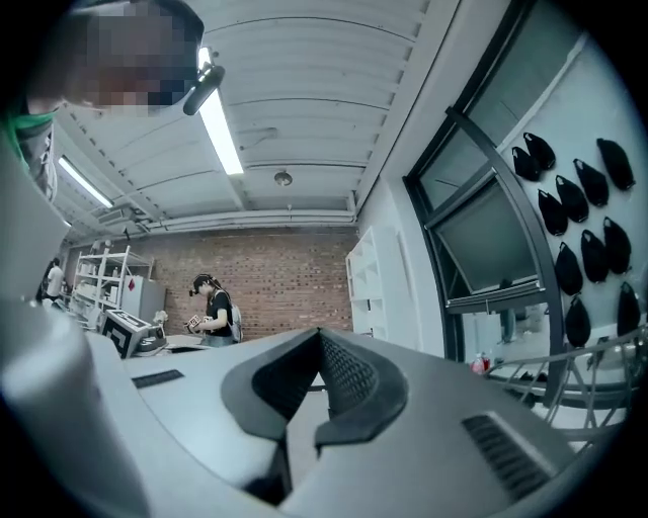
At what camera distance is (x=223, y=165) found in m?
1.26

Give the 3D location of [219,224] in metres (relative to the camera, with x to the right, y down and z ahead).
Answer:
(-1.678, -0.482, 2.225)

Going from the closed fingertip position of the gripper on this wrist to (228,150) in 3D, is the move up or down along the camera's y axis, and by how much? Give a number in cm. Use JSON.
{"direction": "up", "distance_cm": 100.7}

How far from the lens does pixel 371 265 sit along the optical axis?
1.46 meters

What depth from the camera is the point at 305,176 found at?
2013mm

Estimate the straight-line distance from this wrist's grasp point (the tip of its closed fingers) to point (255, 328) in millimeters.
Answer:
2348

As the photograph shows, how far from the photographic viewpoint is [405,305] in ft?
3.82

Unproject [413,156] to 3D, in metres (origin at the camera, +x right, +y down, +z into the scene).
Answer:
(1.021, -1.074, 1.370)

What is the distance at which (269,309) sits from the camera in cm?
210.3

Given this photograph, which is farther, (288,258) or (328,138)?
(288,258)

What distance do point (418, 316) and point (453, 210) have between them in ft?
3.18

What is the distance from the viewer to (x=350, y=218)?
2.38 metres

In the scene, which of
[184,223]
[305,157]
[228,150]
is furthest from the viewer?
[184,223]

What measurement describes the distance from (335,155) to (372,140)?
1.564ft

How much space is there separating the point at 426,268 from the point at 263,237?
7.665 ft

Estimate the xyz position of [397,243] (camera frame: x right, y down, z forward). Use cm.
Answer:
(72.4, -9.6, 136.2)

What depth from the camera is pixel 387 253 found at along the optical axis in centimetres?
131.3

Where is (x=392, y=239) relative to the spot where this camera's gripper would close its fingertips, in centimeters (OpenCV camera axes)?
(68.4, -18.7, 126.6)

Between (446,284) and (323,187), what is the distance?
2.03 m

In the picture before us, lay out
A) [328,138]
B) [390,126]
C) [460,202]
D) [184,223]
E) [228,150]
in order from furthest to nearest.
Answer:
1. [184,223]
2. [328,138]
3. [390,126]
4. [228,150]
5. [460,202]

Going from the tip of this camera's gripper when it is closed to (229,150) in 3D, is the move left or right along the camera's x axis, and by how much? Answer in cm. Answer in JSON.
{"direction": "left", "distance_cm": 84.2}

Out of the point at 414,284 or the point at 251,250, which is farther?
the point at 251,250

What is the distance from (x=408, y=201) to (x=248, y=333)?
2.72 m

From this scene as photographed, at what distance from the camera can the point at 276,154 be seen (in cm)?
162.7

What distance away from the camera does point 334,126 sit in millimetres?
1351

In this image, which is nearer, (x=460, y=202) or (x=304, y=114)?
(x=460, y=202)

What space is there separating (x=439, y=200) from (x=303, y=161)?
167.9cm
